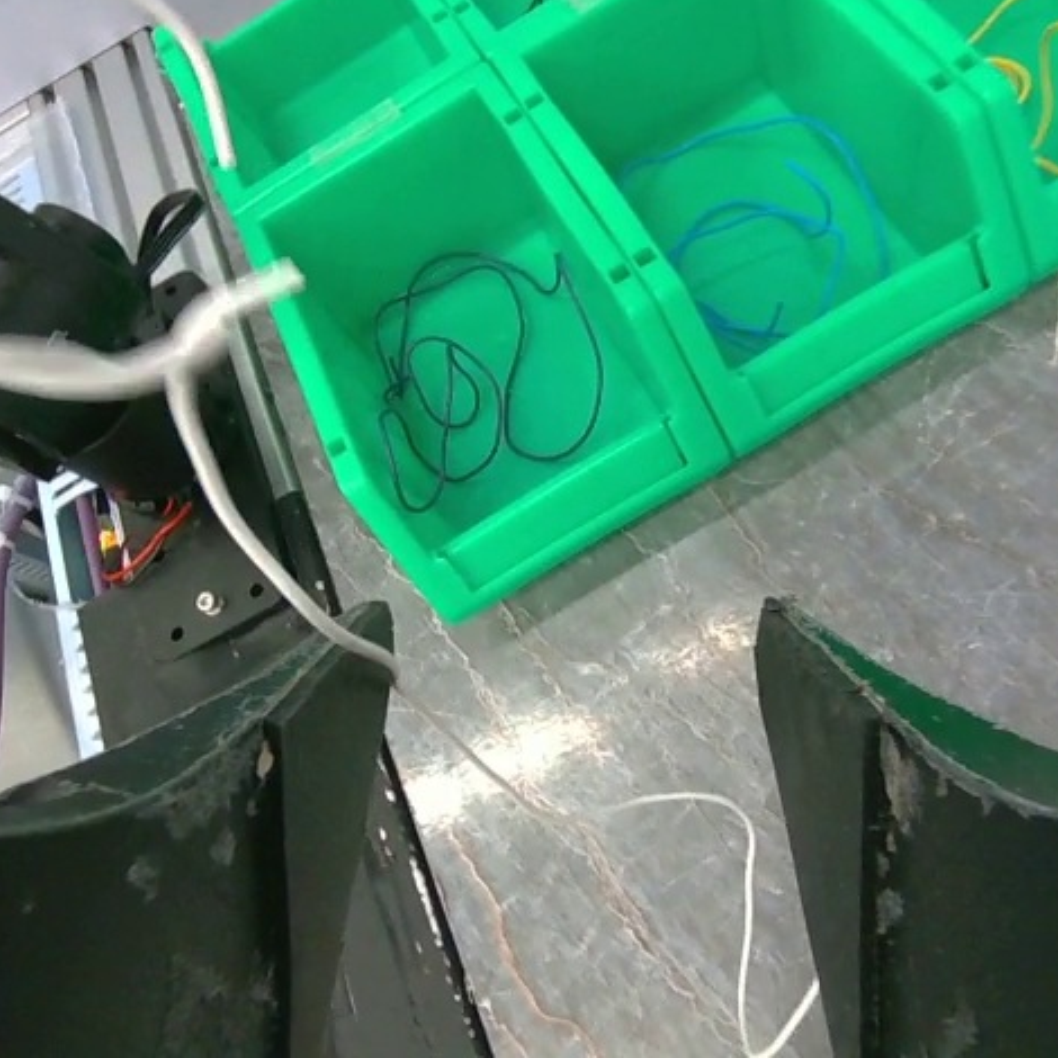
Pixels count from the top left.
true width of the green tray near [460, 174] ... 118 mm
